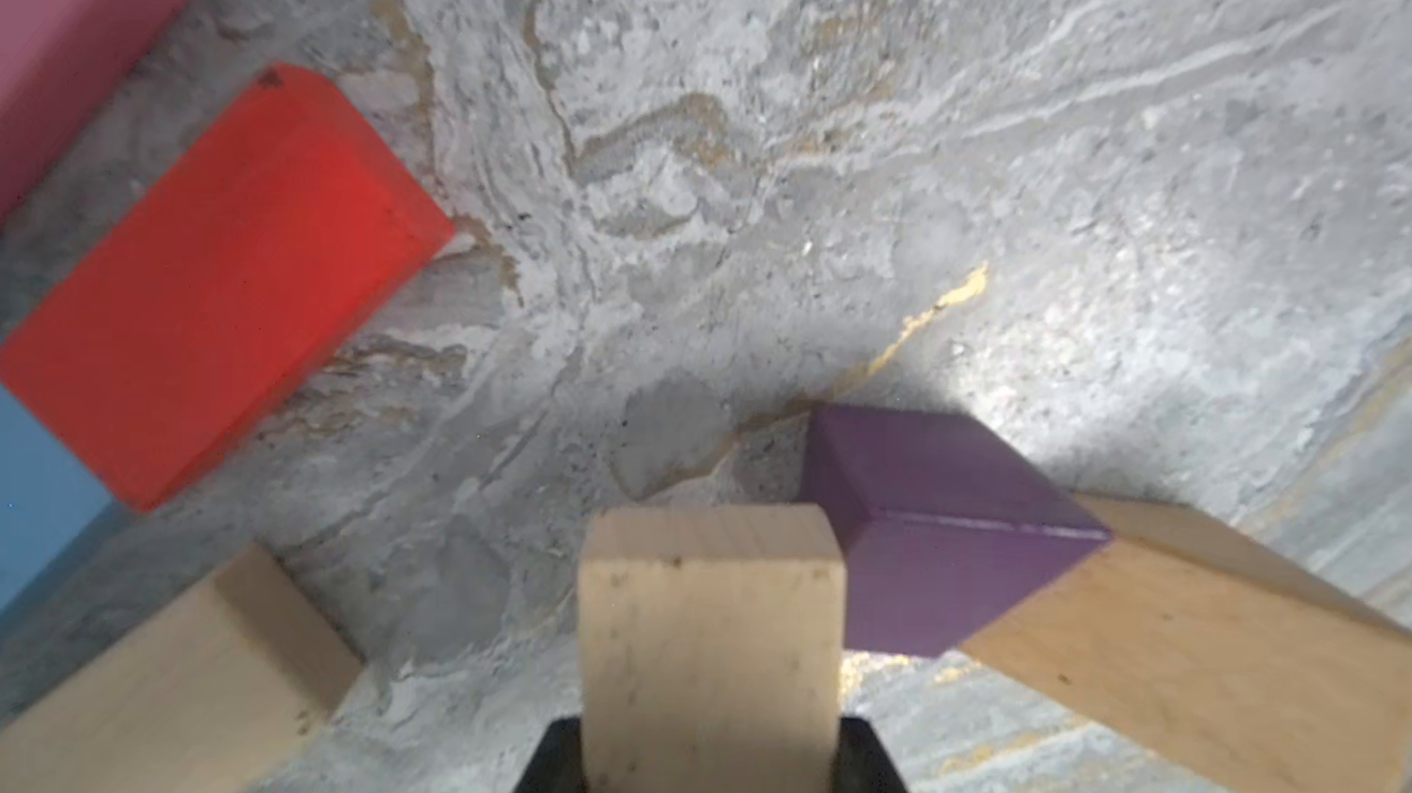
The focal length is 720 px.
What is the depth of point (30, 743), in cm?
11.3
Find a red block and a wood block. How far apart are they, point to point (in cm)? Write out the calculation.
Red block: at (284, 225), depth ≈ 9.8 cm
Wood block: at (713, 588), depth ≈ 7.9 cm
Offset across the image ≈ 7.1 cm
Depth offset = 9.8 - 7.9 = 1.9 cm
Total distance = sqrt(offset across the image^2 + depth offset^2) = sqrt(7.1^2 + 1.9^2) = 7.3 cm
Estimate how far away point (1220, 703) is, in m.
0.100
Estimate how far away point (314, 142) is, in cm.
9.6
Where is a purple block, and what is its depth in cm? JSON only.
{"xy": [957, 530], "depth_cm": 8.2}
